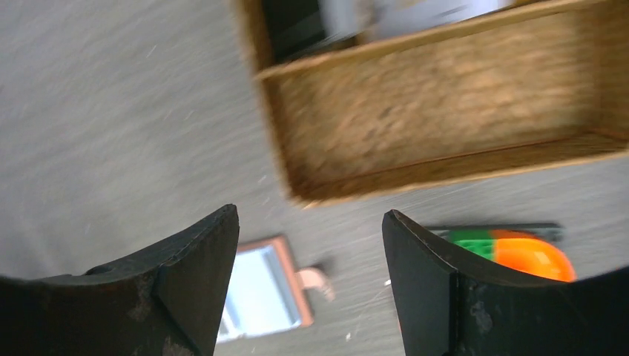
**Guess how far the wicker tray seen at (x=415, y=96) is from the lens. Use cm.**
27.2 cm

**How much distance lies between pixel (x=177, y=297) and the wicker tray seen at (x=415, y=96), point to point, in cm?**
24.5 cm

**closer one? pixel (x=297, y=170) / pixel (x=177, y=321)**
Pixel (x=177, y=321)

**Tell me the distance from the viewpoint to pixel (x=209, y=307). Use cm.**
11.0 cm

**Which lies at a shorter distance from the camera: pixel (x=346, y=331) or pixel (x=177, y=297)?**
Pixel (x=177, y=297)

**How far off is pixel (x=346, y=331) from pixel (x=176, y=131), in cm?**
27.0 cm

